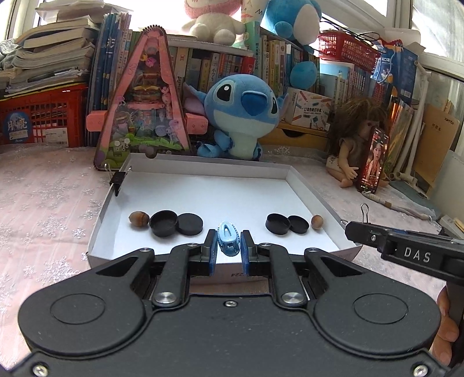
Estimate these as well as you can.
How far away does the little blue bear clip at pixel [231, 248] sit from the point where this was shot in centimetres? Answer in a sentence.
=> The depth of the little blue bear clip at pixel [231, 248] is 13.6 centimeters.
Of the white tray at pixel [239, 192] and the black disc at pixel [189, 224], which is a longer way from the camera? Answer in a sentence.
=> Of the white tray at pixel [239, 192] and the black disc at pixel [189, 224], the one sitting further away is the white tray.
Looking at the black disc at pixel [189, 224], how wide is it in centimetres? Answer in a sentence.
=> The physical width of the black disc at pixel [189, 224] comes out to 3.1 centimeters.
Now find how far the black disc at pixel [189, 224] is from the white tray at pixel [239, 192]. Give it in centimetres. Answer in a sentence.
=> The distance separating the white tray at pixel [239, 192] and the black disc at pixel [189, 224] is roughly 12.4 centimeters.
